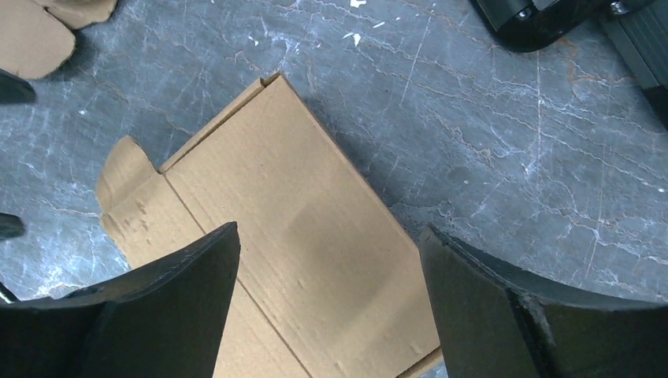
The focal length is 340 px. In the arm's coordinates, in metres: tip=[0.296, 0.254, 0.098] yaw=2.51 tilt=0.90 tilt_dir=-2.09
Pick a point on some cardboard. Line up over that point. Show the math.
Cardboard: pixel (330, 318)
Going straight down, the gripper lands at: (339, 221)
Gap right in the picture: about -0.005 m
Gap up in the picture: about -0.053 m
Picture right, in the arm's axes = (cos(yaw), sin(yaw)) = (cos(2.51), sin(2.51)) = (-0.807, 0.590)
Picture up, in the arm's axes = (-sin(yaw), cos(yaw)) = (-0.590, -0.807)
Move = gap right * picture right + gap up * picture up = -0.005 * (-0.807, 0.590) + (-0.053) * (-0.590, -0.807) = (0.035, 0.040) m
Target = tip + move = (0.296, 0.254) + (0.035, 0.040) = (0.331, 0.294) m
Length of the move = sqrt(0.035^2 + 0.040^2) = 0.053 m
Lined up before moving (within 0.02 m)? 0.053 >= 0.02, so no
